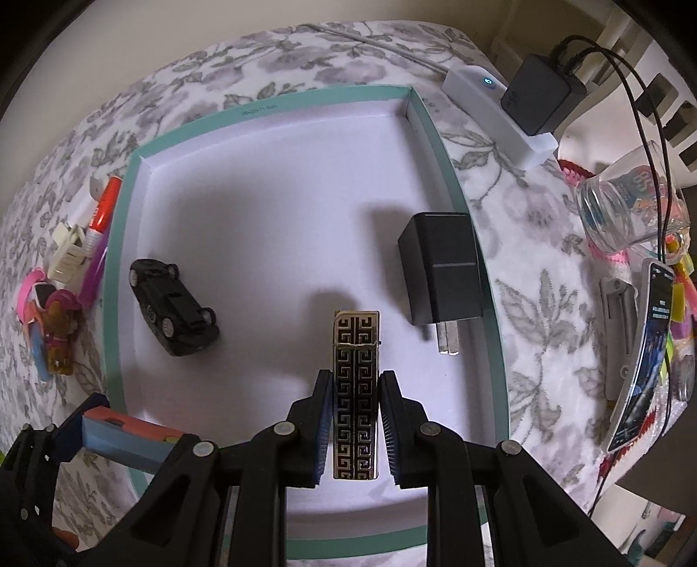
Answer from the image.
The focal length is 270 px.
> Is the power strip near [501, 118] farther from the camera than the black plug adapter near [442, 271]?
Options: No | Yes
Yes
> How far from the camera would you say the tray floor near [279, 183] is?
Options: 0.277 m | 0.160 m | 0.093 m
0.160 m
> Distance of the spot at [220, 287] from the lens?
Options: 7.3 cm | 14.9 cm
14.9 cm
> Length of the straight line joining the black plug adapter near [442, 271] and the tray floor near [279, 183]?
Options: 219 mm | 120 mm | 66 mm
120 mm
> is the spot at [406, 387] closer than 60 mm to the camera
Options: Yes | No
No
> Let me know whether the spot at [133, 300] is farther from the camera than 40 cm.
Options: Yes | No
No
